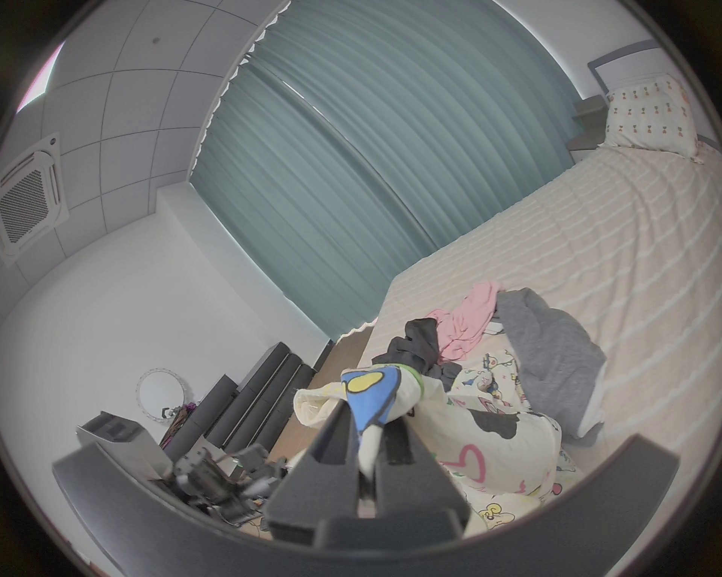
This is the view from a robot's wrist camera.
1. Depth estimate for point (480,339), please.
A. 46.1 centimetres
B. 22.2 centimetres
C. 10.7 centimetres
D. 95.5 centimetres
A
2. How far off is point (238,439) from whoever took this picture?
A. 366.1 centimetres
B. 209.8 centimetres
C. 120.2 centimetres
C
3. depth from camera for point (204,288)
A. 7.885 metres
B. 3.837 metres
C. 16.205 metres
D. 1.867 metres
D
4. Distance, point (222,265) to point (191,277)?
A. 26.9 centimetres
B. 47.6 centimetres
B
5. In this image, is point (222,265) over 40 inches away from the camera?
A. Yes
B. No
A
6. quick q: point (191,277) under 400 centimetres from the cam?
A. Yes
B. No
A
